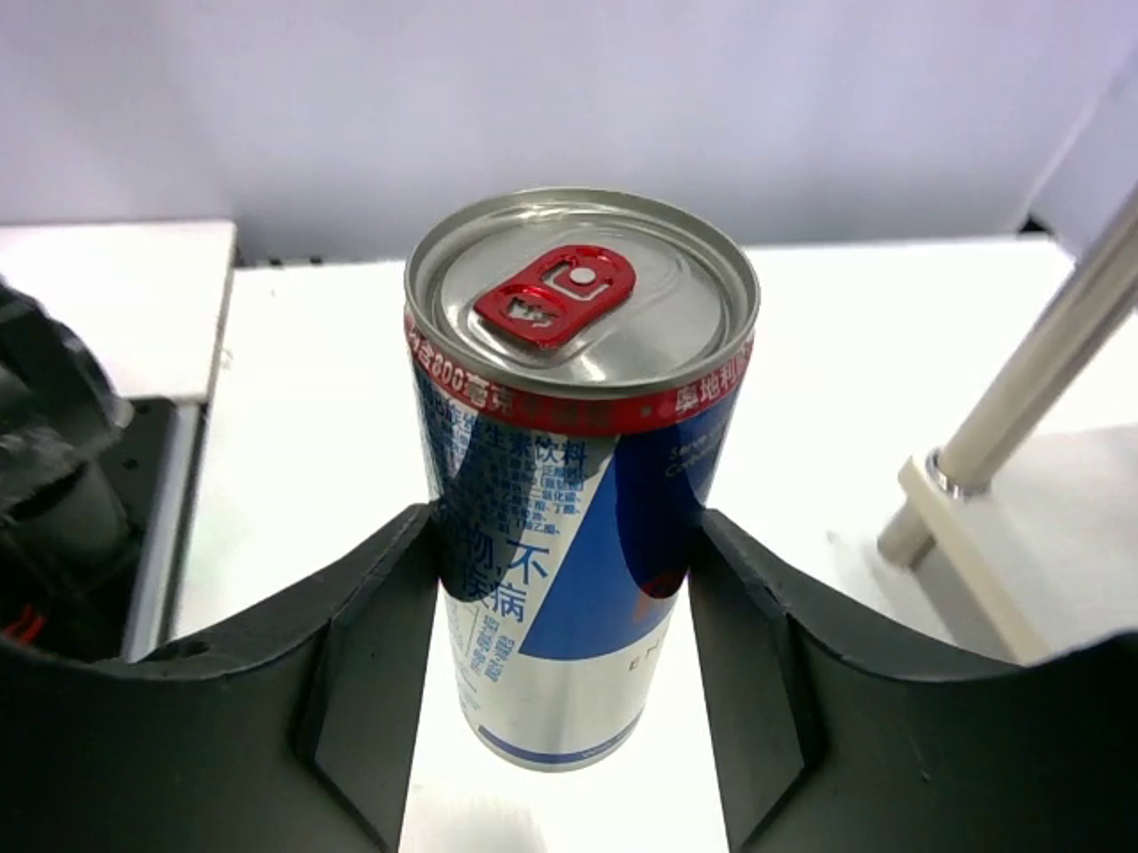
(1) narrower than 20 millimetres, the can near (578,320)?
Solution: no
